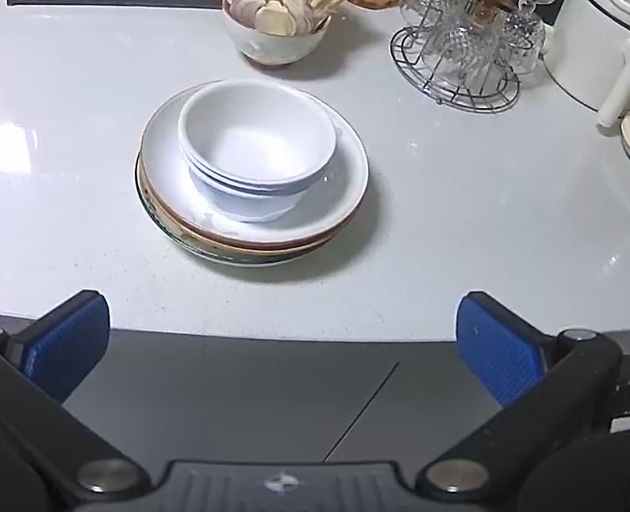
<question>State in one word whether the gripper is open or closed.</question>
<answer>Open</answer>
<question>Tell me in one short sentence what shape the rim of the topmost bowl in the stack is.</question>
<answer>The rim of the topmost bowl is round.</answer>
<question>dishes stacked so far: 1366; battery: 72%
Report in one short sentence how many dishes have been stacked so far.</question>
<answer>So far, 1366 dishes have been stacked.</answer>
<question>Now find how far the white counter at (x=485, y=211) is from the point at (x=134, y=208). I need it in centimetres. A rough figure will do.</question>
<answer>32 centimeters</answer>
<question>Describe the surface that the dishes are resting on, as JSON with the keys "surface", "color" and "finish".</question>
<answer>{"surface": "counter", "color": "white", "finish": "glossy"}</answer>
